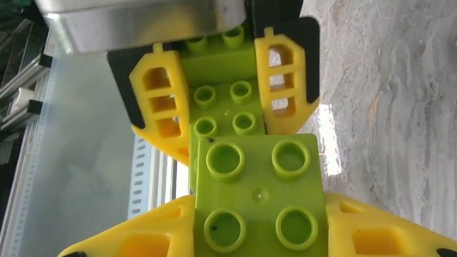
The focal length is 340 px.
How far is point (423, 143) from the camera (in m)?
0.219
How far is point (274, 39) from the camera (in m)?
0.132
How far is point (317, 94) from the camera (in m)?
0.145
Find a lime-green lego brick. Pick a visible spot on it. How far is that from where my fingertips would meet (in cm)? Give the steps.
Where the fingertips would meet: at (260, 213), depth ≈ 9.3 cm
Lime-green lego brick: at (271, 182), depth ≈ 8.2 cm
Ahead = object depth − fingertip depth = 8.2 − 9.3 = -1.1 cm
Right of the fingertips ≈ 0.3 cm
Down from the fingertips ≈ -1.2 cm
Total distance = √(ahead² + right² + down²) = √((-1.1)² + 0.3² + (-1.2)²) = 1.7 cm
